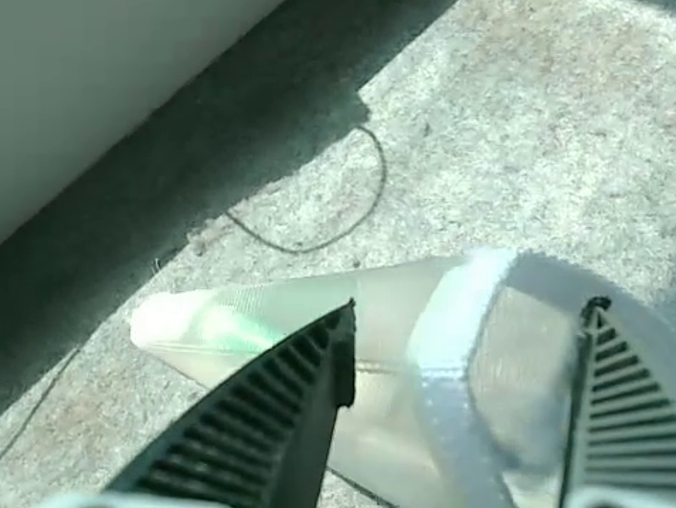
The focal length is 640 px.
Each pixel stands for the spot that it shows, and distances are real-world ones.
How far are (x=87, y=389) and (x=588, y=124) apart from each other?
0.32 metres

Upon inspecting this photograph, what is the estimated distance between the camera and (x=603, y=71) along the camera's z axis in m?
0.36

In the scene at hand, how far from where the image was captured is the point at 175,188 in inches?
16.86

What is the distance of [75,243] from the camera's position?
43.7 centimetres

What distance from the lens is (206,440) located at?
0.09 m

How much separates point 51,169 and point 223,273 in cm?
16.1

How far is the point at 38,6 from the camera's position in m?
0.38

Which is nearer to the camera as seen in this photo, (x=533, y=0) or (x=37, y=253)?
(x=533, y=0)

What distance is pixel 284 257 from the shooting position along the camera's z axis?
1.239 ft

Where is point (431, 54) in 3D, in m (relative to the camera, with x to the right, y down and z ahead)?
(0.060, -0.128, 0.403)

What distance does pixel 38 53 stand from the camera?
0.40 m

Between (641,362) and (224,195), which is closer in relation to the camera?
(641,362)

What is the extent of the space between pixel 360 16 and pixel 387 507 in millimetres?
313

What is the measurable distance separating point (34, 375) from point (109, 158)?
15.3 centimetres

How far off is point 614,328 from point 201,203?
33.9 cm

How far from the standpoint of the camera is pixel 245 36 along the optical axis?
466mm

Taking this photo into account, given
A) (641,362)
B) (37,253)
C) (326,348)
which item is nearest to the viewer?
(641,362)

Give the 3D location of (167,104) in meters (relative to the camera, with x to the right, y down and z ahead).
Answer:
(-0.122, -0.107, 0.463)

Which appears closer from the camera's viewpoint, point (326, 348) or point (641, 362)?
point (641, 362)

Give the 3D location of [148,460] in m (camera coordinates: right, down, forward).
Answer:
(-0.025, 0.027, 0.089)

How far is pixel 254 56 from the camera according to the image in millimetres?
455

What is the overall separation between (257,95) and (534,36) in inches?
7.36

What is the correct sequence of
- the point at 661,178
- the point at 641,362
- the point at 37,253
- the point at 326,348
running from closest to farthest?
the point at 641,362
the point at 326,348
the point at 661,178
the point at 37,253
